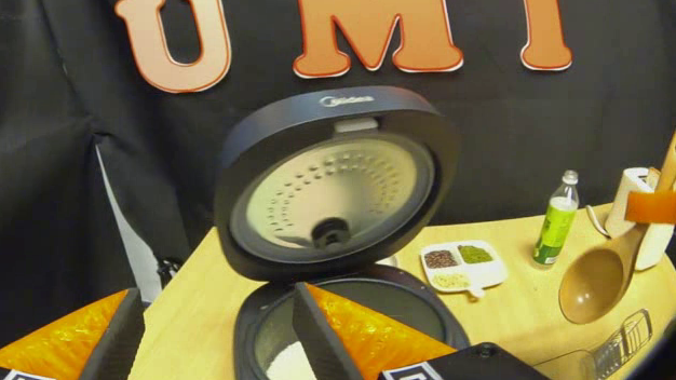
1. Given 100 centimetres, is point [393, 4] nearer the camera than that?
Yep.
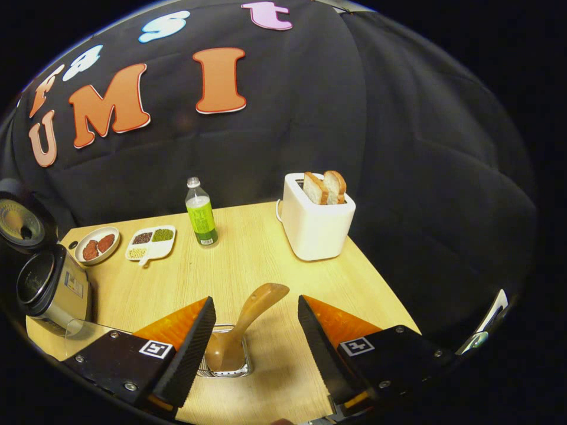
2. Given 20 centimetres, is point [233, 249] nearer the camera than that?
Nope.
